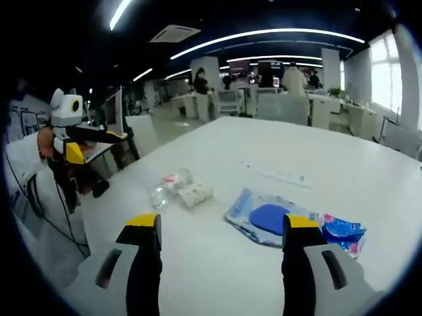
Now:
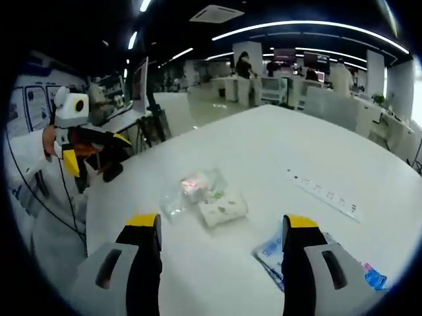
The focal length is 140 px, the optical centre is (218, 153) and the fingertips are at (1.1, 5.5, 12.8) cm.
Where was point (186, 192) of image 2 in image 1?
[168, 187]
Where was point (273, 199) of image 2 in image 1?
[232, 182]
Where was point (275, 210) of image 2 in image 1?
[235, 188]
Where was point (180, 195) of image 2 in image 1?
[163, 192]
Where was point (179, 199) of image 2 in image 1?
[163, 195]
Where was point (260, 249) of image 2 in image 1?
[228, 214]
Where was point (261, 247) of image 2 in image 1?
[228, 213]
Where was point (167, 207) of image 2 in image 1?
[155, 203]
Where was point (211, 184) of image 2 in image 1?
[184, 180]
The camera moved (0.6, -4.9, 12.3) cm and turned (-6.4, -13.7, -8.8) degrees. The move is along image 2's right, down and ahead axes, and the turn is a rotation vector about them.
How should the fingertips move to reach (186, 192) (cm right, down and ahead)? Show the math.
Same point in image 1: (168, 187)
Lens distortion: small
With the camera's turn undone = (168, 187) rotated by (6.4, 13.7, 8.8) degrees = (201, 164)
Disparity in y = 164 - 192 = -28 px
Pixels from centre = 164 - 153 = 11 px
Depth = (focal length · move down - pixels from centre · move ahead) / disparity = (140 · (-4.9) - 11 · 12.3) / (-28) = (-686 - 135.3) / (-28) = -821.3 / (-28) = 29.3 cm
Right of the camera ≈ -7.0 cm
Down from the camera ≈ 8.6 cm
From the fingertips = (right, down, depth) - fingertips = (-7.0, 8.6, 29.3) - (1.1, 5.5, 12.8) = (-8.1, 3.1, 16.5) cm
If I closed now, would that point be between the fingertips? no
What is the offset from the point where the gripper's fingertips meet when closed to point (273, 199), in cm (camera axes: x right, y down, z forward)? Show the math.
Same point in image 1: (232, 182)
Lens distortion: too large to triangulate
Estimated depth ≈ 29.6 cm
Right of the camera ≈ 12.7 cm
Down from the camera ≈ 10.6 cm
From the fingertips = (right, down, depth) - fingertips = (12.7, 10.6, 29.6) - (1.1, 5.5, 12.8) = (11.6, 5.1, 16.8) cm
If I closed now, would that point be between the fingertips? no
